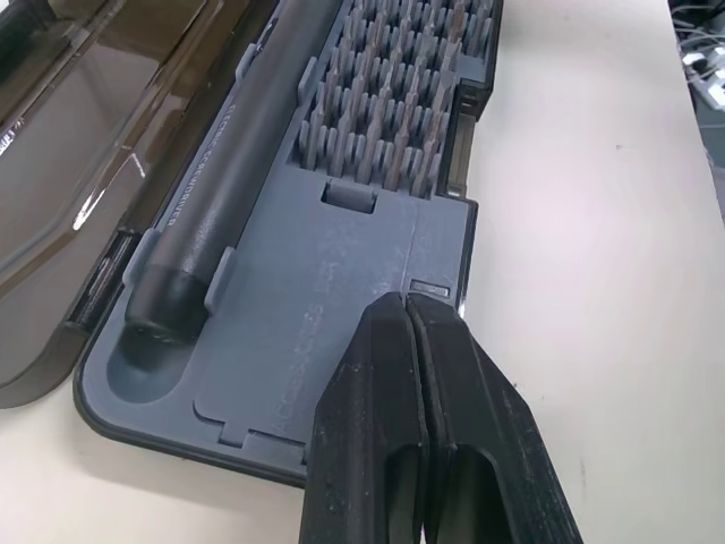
1. Estimate the camera's range to the screwdriver bit case at x=340, y=260. Answer in a sentence.
It's 4.5in away.
2. Estimate the camera's range to the point at x=443, y=45. Answer in a sentence.
It's 5.7in away.
3. Estimate the camera's range to the point at x=282, y=94. Answer in a sentence.
It's 4.9in away.
4. Estimate the camera's range to the point at x=58, y=223. Answer in a sentence.
It's 4.7in away.
5. Estimate the camera's range to the point at x=566, y=261. Answer in a sentence.
It's 5.6in away.
6. Estimate the camera's range to the point at x=506, y=255. Answer in a sentence.
It's 5.5in away.
